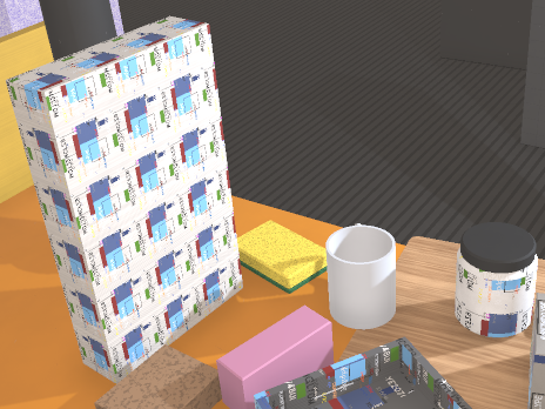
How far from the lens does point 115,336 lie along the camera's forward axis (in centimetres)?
74.7

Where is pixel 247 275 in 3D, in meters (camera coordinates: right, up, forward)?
(-0.030, -0.083, 0.907)

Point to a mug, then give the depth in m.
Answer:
(362, 282), 0.775 m

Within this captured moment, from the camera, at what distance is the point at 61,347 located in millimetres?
825

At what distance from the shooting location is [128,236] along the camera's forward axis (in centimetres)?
72.3

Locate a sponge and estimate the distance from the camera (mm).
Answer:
(281,256), 891 mm

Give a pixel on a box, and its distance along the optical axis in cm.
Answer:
(133, 187), 71.0 cm

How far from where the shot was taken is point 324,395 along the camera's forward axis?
0.71 metres

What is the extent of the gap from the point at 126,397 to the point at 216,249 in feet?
0.62

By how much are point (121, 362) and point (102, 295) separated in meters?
0.08

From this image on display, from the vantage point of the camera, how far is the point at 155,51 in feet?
2.25

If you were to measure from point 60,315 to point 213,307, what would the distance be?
0.17 metres

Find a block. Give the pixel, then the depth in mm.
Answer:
(275, 359), 701 mm

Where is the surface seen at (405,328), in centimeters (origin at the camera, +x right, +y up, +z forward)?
(13.9, -12.9, 80.2)

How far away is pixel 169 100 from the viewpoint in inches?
28.15

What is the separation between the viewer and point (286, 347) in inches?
28.00

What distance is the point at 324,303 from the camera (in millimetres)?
849
